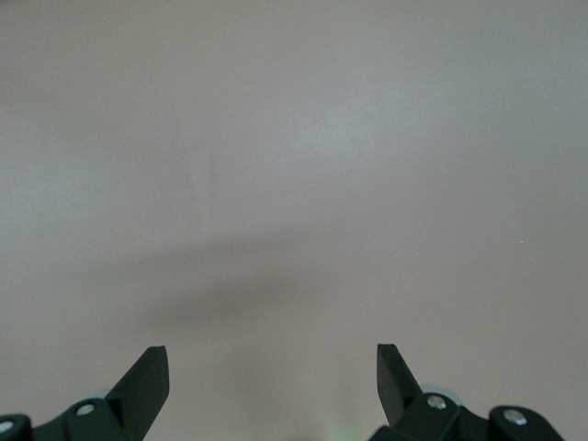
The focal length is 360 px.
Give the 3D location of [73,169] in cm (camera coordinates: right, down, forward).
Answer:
(-41.2, -9.7, 65.0)

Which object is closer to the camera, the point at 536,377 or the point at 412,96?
the point at 412,96

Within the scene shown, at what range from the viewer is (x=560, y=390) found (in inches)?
27.08

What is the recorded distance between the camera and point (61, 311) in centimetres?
68.6

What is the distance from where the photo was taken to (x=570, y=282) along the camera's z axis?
660 mm

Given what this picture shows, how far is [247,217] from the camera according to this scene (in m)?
0.66

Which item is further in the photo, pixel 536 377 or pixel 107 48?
pixel 536 377

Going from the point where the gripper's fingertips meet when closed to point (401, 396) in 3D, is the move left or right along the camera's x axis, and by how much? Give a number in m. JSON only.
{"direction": "right", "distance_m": 0.045}

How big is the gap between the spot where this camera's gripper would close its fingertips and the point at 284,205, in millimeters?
497

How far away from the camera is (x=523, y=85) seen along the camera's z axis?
2.021ft

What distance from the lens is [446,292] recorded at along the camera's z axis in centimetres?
66.7

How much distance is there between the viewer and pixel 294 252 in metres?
0.66

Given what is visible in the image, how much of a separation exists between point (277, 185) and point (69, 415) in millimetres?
565

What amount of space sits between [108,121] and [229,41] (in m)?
0.26

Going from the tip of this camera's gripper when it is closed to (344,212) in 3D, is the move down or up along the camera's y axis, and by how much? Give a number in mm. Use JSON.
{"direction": "up", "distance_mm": 77}

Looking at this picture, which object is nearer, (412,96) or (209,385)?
(412,96)

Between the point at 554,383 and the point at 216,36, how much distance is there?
0.91 metres

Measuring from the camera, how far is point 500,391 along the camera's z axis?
690 mm

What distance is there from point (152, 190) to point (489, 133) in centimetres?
61.6

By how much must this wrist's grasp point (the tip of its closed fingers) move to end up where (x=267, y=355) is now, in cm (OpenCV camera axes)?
(-4.5, 20.0, 52.8)

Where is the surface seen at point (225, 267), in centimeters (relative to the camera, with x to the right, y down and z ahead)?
(-13.3, 8.6, 67.0)

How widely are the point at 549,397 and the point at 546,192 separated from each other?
40.3 centimetres

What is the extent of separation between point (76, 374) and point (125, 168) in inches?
16.72

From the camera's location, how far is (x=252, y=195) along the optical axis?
65.3 centimetres

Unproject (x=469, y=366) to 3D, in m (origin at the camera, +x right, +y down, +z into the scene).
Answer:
(0.336, 0.280, 0.685)
